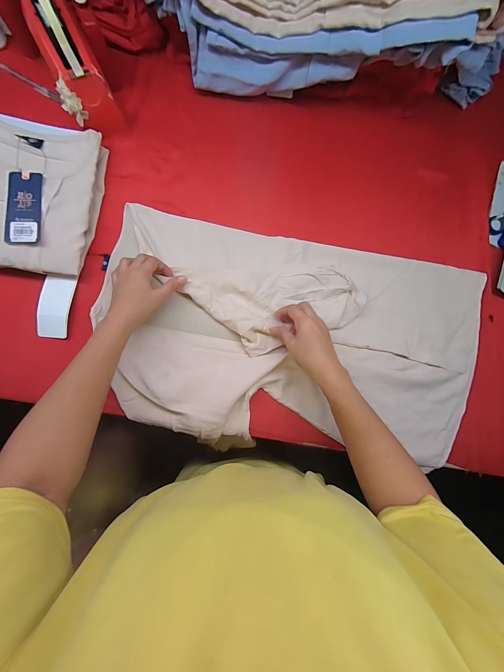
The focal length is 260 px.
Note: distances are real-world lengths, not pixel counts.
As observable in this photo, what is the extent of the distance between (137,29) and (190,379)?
2.058ft

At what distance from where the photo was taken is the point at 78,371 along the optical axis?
0.315 m

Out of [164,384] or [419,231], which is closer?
[164,384]

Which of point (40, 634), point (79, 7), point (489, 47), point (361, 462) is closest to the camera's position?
point (40, 634)

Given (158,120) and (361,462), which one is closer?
(361,462)

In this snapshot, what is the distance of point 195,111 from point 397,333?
579 millimetres

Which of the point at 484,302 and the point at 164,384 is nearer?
the point at 164,384

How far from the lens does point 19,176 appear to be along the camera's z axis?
402mm

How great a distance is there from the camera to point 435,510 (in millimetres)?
279

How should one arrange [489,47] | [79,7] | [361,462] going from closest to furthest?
[361,462] → [79,7] → [489,47]

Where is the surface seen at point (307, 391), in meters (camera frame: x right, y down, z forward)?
(0.096, 0.096, 0.447)

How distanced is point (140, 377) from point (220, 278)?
0.203 m

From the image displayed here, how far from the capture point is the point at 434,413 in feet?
1.535

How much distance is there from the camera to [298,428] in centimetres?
44.1

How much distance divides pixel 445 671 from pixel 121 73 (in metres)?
0.838

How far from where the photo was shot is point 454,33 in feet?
1.213

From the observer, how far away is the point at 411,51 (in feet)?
1.311

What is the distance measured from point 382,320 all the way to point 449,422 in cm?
21.9

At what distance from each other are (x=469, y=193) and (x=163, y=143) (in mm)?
625

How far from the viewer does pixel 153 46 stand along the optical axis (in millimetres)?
482

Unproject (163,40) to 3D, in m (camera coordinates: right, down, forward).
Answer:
(-0.165, -0.553, 0.483)

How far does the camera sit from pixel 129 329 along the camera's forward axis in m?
0.360

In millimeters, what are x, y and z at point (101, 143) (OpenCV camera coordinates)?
(-262, -335, 450)
